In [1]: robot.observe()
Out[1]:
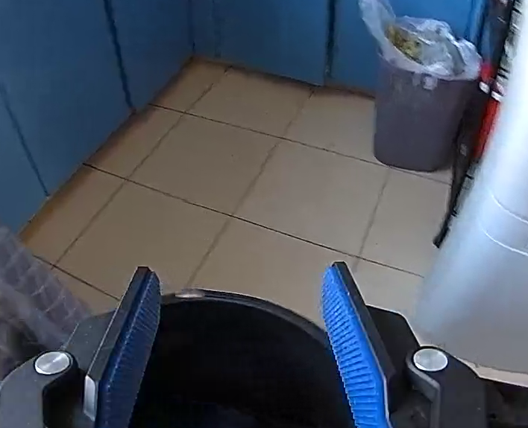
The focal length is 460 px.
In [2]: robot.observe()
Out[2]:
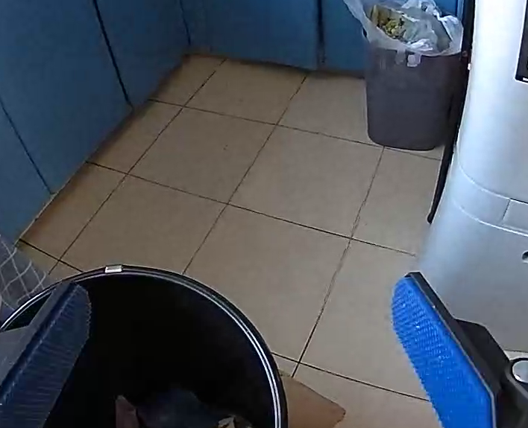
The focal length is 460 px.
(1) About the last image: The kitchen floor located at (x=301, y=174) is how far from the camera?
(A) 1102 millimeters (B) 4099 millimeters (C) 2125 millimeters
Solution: (A)
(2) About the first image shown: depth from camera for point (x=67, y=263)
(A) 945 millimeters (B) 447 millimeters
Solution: (A)
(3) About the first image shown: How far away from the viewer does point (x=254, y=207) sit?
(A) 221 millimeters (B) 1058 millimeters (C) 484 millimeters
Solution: (B)
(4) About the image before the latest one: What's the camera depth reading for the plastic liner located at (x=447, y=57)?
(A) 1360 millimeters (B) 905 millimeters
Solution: (B)
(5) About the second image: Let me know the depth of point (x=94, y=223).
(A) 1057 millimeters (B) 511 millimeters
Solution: (A)
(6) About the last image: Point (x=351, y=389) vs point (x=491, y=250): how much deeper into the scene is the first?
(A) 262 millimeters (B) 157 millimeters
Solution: (B)
